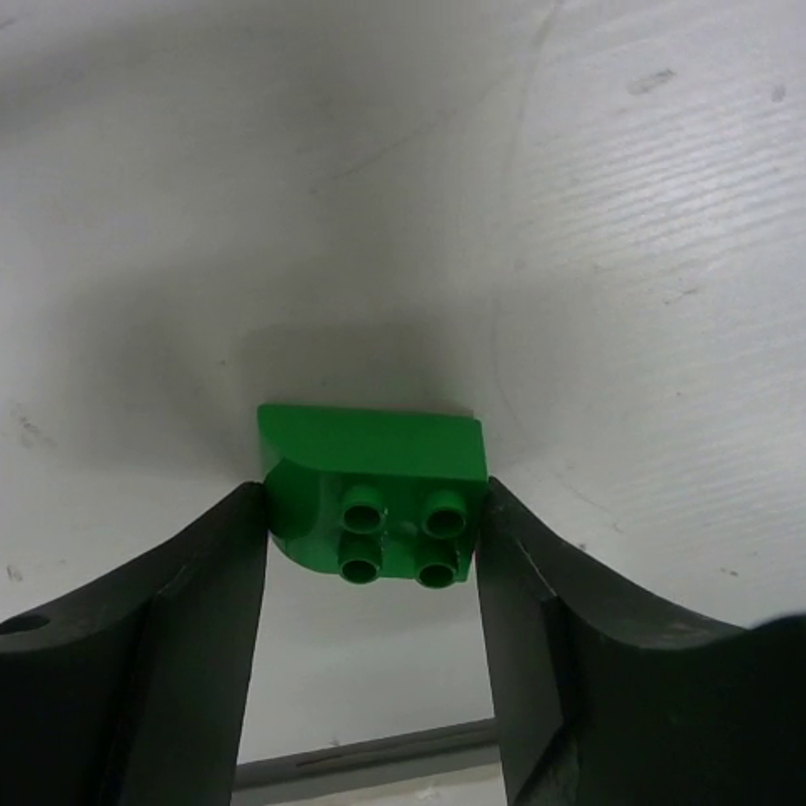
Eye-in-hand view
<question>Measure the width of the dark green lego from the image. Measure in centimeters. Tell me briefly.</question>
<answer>roughly 4.3 cm</answer>
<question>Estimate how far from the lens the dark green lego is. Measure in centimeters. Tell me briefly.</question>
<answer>That's 12.9 cm.</answer>
